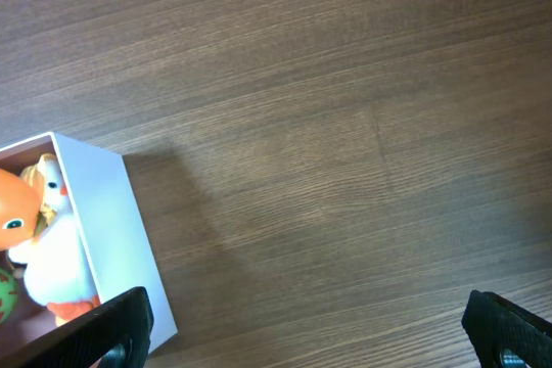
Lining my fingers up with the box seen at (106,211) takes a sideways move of 182 mm left.
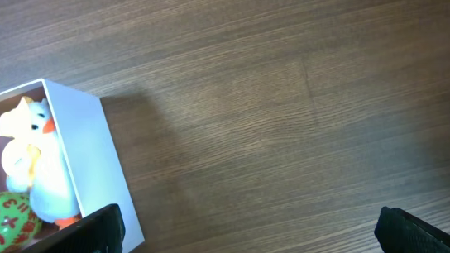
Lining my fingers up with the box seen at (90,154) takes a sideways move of 177 mm left.
